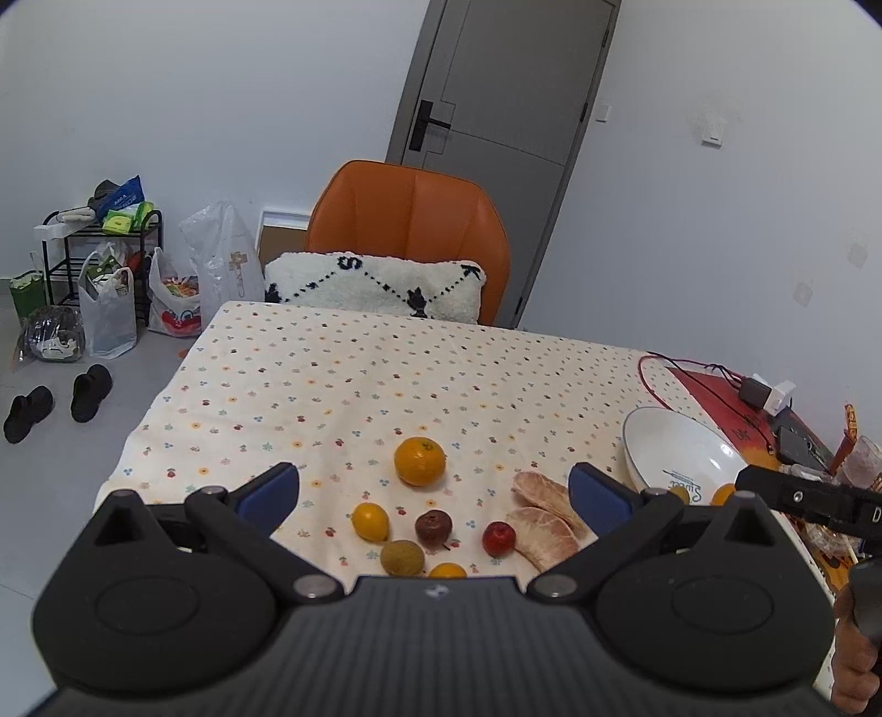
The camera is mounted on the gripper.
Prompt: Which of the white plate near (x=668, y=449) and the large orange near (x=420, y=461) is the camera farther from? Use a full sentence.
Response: Between the large orange near (x=420, y=461) and the white plate near (x=668, y=449), the one that lies farther from the camera is the white plate.

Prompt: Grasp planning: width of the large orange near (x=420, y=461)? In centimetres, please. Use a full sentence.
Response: A gripper closing on the large orange near (x=420, y=461) needs an opening of about 3.9 cm.

